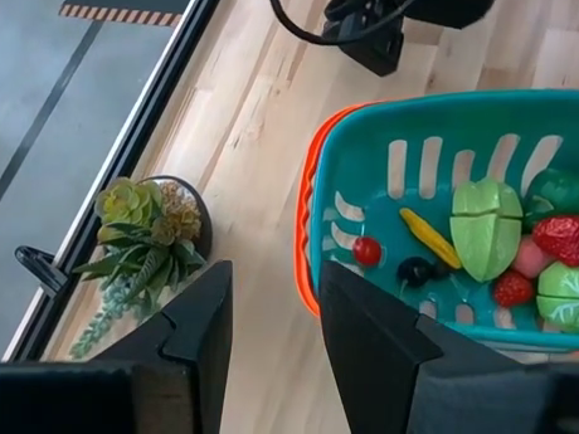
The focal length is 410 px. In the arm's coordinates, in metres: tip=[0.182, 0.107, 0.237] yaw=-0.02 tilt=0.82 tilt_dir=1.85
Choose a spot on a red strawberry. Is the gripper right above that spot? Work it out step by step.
Red strawberry: pixel (560, 234)
Where the gripper would land: (354, 357)
Gap right in the image ≈ 0.147 m
Gap up in the image ≈ 0.069 m
Image right, in the arm's axes = (cos(yaw), sin(yaw)) = (cos(-0.02), sin(-0.02)) = (1.000, -0.020)
Image up, in the arm's axes = (-sin(yaw), cos(yaw)) = (0.020, 1.000)
Move = gap right × image right + gap up × image up = 0.147 × (1.000, -0.020) + 0.069 × (0.020, 1.000) = (0.148, 0.066) m
New position = tip + move = (0.182, 0.107) + (0.148, 0.066) = (0.330, 0.173) m
Length of the move = √(0.148² + 0.066²) = 0.162 m
Lined up (within 0.02 m)? 0.162 ≥ 0.02, so no
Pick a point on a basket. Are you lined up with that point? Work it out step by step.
Basket: pixel (398, 150)
Where the gripper would land: (354, 357)
Gap right in the image ≈ 0.056 m
Gap up in the image ≈ 0.155 m
Image right, in the arm's axes = (cos(yaw), sin(yaw)) = (cos(-0.02), sin(-0.02)) = (1.000, -0.020)
Image up, in the arm's axes = (-sin(yaw), cos(yaw)) = (0.020, 1.000)
Move = gap right × image right + gap up × image up = 0.056 × (1.000, -0.020) + 0.155 × (0.020, 1.000) = (0.059, 0.154) m
New position = tip + move = (0.182, 0.107) + (0.059, 0.154) = (0.241, 0.261) m
Length of the move = √(0.059² + 0.154²) = 0.165 m
Lined up (within 0.02 m)? 0.165 ≥ 0.02, so no
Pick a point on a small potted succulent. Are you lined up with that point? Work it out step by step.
Small potted succulent: pixel (155, 233)
Where the gripper would land: (354, 357)
Gap right in the image ≈ -0.128 m
Gap up in the image ≈ 0.082 m
Image right, in the arm's axes = (cos(yaw), sin(yaw)) = (cos(-0.02), sin(-0.02)) = (1.000, -0.020)
Image up, in the arm's axes = (-sin(yaw), cos(yaw)) = (0.020, 1.000)
Move = gap right × image right + gap up × image up = -0.128 × (1.000, -0.020) + 0.082 × (0.020, 1.000) = (-0.126, 0.085) m
New position = tip + move = (0.182, 0.107) + (-0.126, 0.085) = (0.056, 0.192) m
Length of the move = √((-0.126)² + 0.085²) = 0.152 m
Lined up (within 0.02 m)? 0.152 ≥ 0.02, so no
